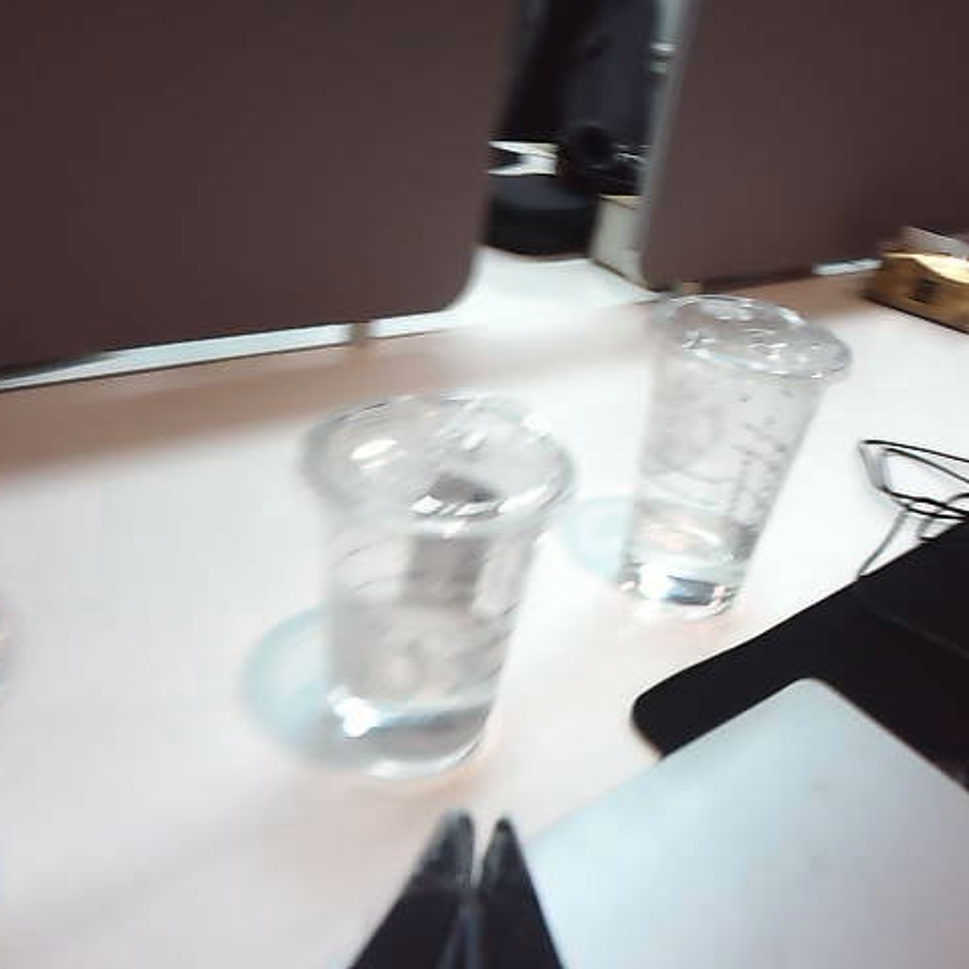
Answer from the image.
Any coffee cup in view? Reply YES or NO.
YES
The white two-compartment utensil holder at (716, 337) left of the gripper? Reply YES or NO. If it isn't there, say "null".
null
